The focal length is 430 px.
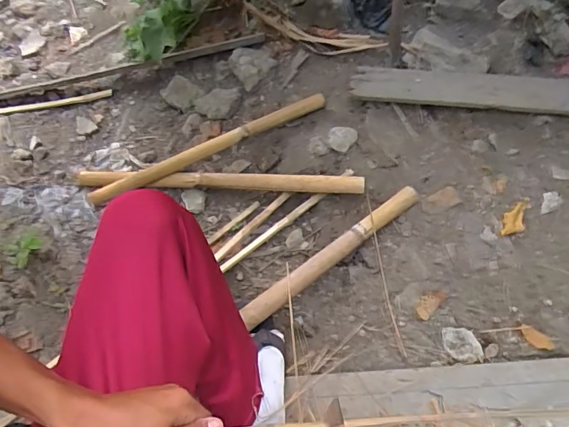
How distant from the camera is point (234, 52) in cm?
112.7

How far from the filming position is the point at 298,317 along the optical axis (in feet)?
2.756

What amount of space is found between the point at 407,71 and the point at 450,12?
21.6 cm

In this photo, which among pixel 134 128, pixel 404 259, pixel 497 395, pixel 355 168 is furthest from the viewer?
pixel 134 128

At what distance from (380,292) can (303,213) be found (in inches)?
9.32

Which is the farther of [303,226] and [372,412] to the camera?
[303,226]

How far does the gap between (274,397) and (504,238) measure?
536 millimetres

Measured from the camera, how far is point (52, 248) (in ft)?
3.141

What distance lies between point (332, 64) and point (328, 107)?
0.454 feet

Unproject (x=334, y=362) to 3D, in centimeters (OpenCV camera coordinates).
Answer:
(9.2, 27.3, 78.8)

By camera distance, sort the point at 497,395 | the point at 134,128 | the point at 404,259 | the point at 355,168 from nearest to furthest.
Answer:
the point at 497,395
the point at 404,259
the point at 355,168
the point at 134,128

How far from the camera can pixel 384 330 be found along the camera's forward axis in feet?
2.648

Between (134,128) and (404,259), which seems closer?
(404,259)

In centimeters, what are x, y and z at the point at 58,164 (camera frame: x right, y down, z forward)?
(-59.9, -13.0, 113.9)

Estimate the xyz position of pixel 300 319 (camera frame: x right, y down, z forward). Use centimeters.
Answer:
(3.0, 20.6, 83.7)

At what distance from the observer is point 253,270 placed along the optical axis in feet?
2.979

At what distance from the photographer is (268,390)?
2.287 feet

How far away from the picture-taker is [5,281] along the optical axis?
92.9 cm

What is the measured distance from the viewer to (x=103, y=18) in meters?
1.420

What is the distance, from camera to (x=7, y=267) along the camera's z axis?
0.948m

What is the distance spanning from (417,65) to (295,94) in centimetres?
30.6

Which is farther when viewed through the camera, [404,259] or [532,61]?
[532,61]

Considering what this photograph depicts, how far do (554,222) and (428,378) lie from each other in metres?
0.402
